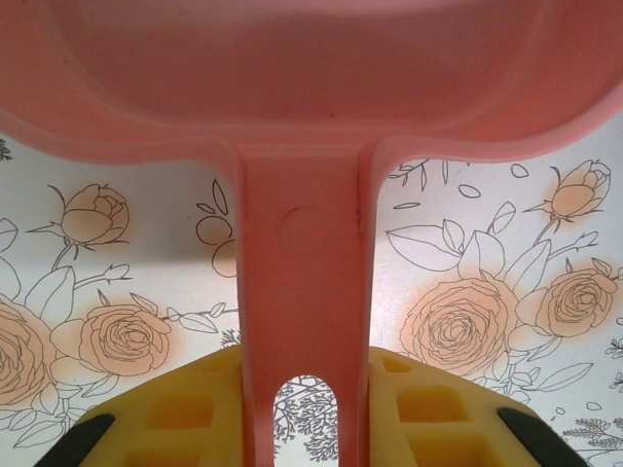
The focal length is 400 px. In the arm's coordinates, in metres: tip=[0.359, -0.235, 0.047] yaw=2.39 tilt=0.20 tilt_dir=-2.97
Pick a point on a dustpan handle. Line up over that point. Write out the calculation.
Dustpan handle: at (306, 202)
Spot straight below the gripper: (305, 367)
Gap right in the picture ≈ -0.001 m
Gap up in the picture ≈ 0.042 m
Picture right, in the arm's axes = (cos(yaw), sin(yaw)) = (cos(2.39), sin(2.39)) = (-0.731, 0.683)
Picture up, in the arm's axes = (-sin(yaw), cos(yaw)) = (-0.683, -0.731)
Move = gap right · picture right + gap up · picture up = -0.001 · (-0.731, 0.683) + 0.042 · (-0.683, -0.731) = (-0.028, -0.031) m
Target = tip + move = (0.359, -0.235) + (-0.028, -0.031) = (0.331, -0.266) m
Length of the move = √((-0.028)² + (-0.031)²) = 0.042 m
Lined up already (within 0.02 m)? 0.042 ≥ 0.02, so no
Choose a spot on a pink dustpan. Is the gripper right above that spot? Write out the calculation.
Pink dustpan: at (301, 83)
Spot straight below the gripper: (305, 367)
Gap right in the picture ≈ 0.004 m
Gap up in the picture ≈ 0.064 m
Picture right, in the arm's axes = (cos(yaw), sin(yaw)) = (cos(2.39), sin(2.39)) = (-0.731, 0.683)
Picture up, in the arm's axes = (-sin(yaw), cos(yaw)) = (-0.683, -0.731)
Move = gap right · picture right + gap up · picture up = 0.004 · (-0.731, 0.683) + 0.064 · (-0.683, -0.731) = (-0.047, -0.044) m
Target = tip + move = (0.359, -0.235) + (-0.047, -0.044) = (0.312, -0.279) m
Length of the move = √((-0.047)² + (-0.044)²) = 0.064 m
Lined up (within 0.02 m)? 0.064 ≥ 0.02, so no
